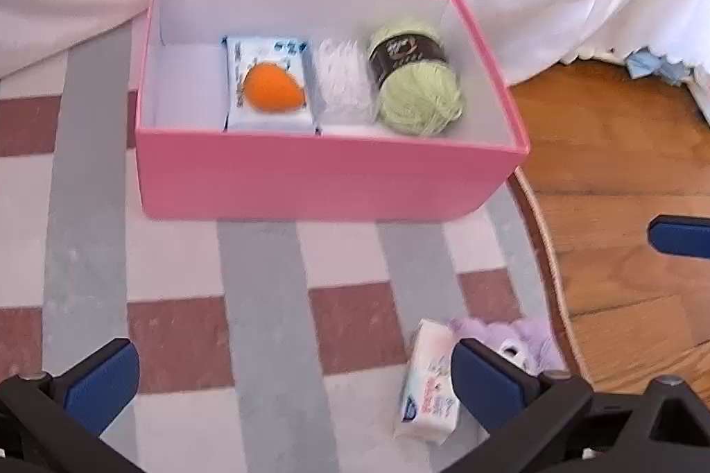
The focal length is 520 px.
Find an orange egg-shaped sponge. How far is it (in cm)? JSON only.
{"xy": [274, 87], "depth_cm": 41.6}
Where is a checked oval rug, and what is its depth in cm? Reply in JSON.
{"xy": [215, 273], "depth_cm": 38.4}
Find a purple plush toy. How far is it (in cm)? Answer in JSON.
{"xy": [520, 338], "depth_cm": 36.3}
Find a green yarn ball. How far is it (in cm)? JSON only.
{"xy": [415, 84], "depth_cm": 42.8}
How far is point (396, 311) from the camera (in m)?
0.397
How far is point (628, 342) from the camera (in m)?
0.431
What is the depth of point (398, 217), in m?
0.431
